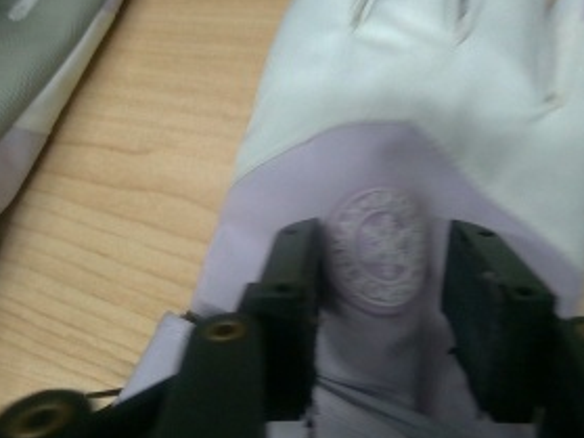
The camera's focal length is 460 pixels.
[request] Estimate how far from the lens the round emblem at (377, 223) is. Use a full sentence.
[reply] The range from the camera to the round emblem at (377, 223) is 4 inches.
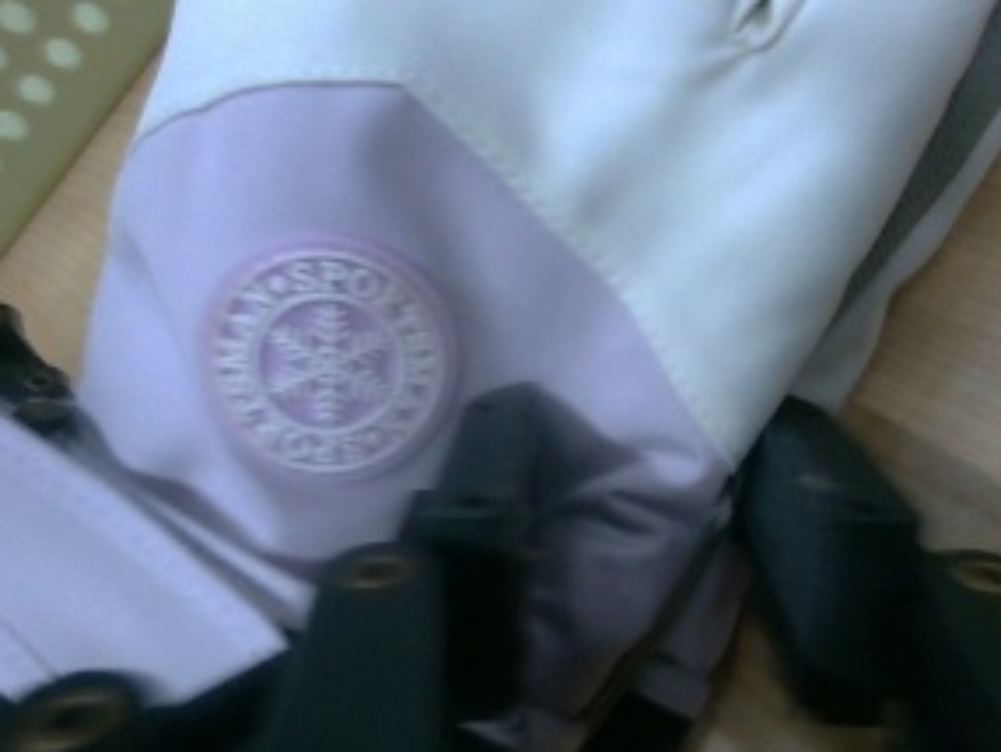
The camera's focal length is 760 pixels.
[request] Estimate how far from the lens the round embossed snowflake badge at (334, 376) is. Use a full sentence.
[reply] The range from the camera to the round embossed snowflake badge at (334, 376) is 3 inches.
